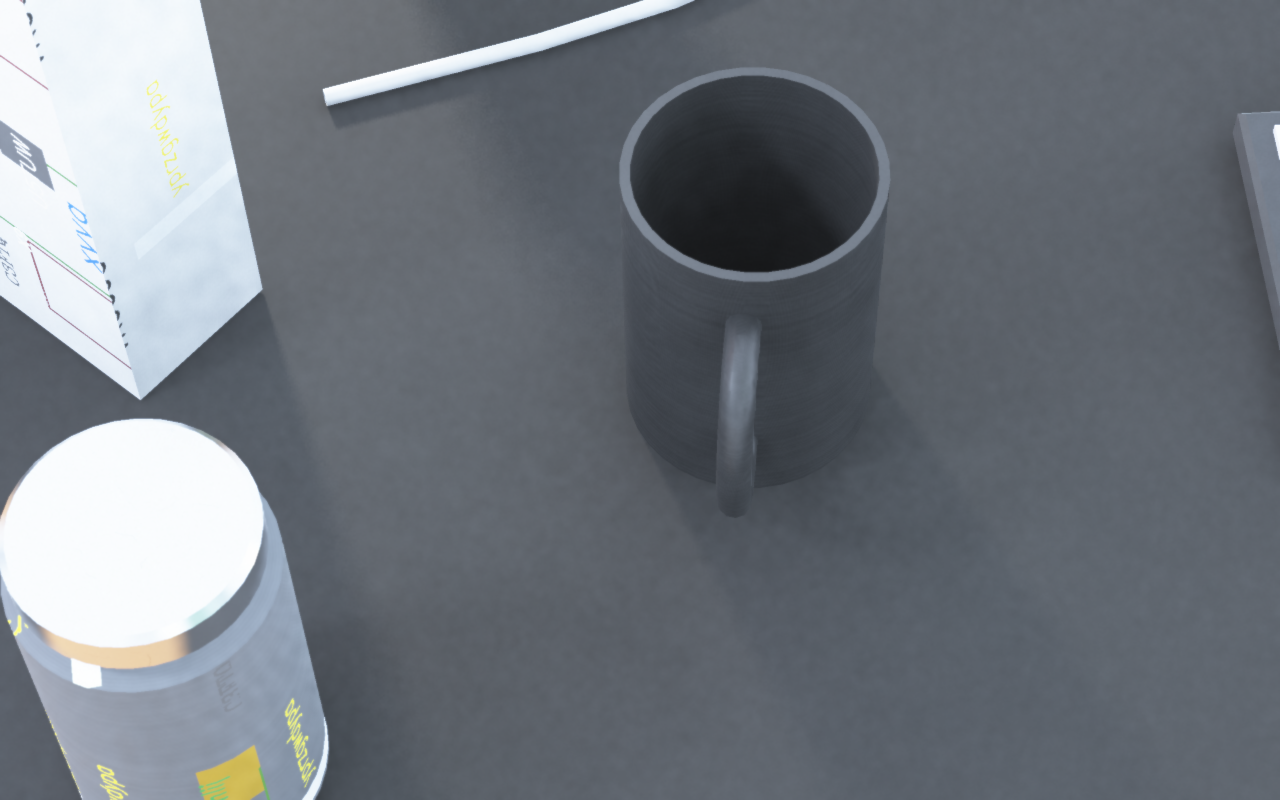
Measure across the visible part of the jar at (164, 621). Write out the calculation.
True size ≈ 6.8 cm
Opposite edges: (23, 656), (293, 591)
Apparent size = √((293 − 23)² + (656 − 591)²) = 278 px
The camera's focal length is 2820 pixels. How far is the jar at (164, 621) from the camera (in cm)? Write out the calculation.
Distance from the camera = focal length × true size / apparent size = 2820 × 6.8 / 278 = 69.0 cm
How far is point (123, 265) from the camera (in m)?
0.819
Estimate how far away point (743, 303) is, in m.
0.768
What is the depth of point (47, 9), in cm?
72.4
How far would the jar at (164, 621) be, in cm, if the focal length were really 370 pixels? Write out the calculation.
Distance from the camera = focal length × true size / apparent size = 370 × 6.8 / 278 = 9.1 cm
